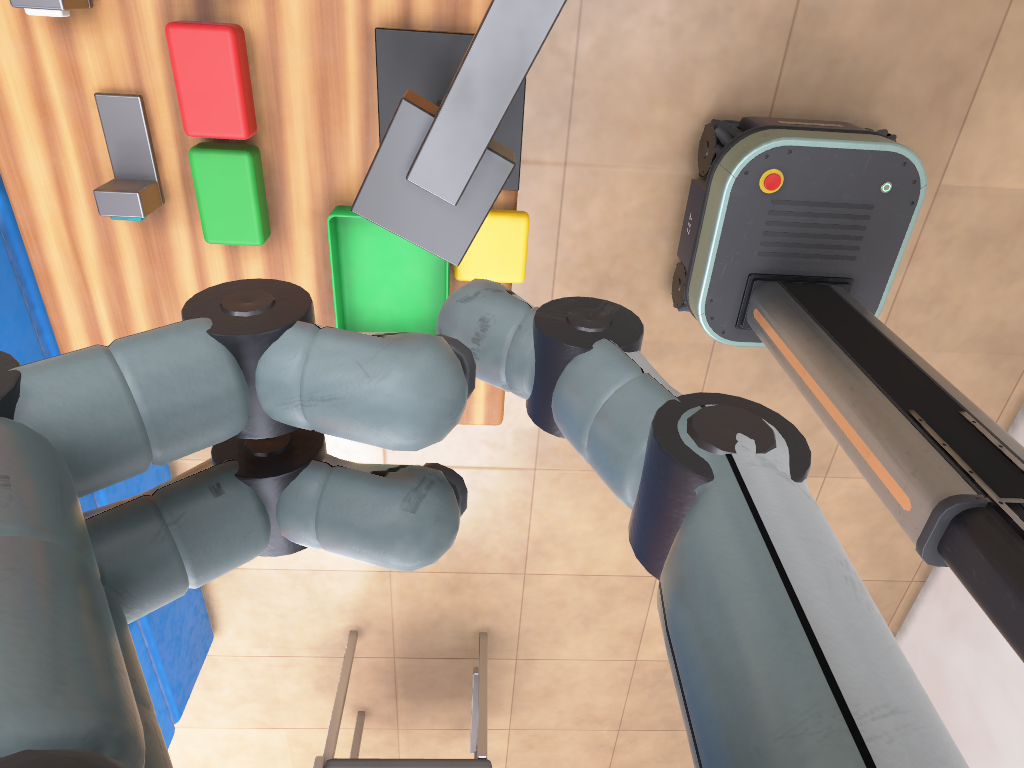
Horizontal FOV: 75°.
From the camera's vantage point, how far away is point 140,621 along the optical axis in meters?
1.82

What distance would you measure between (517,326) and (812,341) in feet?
3.99

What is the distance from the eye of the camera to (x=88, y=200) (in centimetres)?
78.5

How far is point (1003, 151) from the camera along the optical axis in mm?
1558

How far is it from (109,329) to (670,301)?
1282 mm

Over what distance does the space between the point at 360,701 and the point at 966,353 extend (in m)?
2.38

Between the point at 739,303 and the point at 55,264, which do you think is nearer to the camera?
the point at 55,264

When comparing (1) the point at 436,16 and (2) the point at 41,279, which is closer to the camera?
(1) the point at 436,16

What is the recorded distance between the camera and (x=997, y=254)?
1693mm

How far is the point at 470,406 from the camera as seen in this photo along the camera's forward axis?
0.95 metres

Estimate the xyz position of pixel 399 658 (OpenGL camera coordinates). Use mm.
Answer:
(-414, -1011, -2458)

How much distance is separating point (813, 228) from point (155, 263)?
1.21 meters

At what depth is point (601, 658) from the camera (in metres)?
2.49

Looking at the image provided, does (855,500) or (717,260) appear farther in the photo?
(855,500)

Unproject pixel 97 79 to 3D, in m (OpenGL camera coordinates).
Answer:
(-0.446, 0.328, -0.718)

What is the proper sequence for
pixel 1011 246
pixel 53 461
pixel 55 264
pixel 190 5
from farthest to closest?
1. pixel 1011 246
2. pixel 55 264
3. pixel 190 5
4. pixel 53 461

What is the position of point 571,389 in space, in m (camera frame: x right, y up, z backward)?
(0.009, -0.001, -0.102)

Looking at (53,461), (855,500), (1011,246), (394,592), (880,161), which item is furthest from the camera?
(394,592)

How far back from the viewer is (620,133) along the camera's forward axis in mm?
1511

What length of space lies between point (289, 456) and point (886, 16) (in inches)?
68.13

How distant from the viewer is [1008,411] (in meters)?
1.95

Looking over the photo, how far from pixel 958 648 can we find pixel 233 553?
2678 mm

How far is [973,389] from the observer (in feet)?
6.26
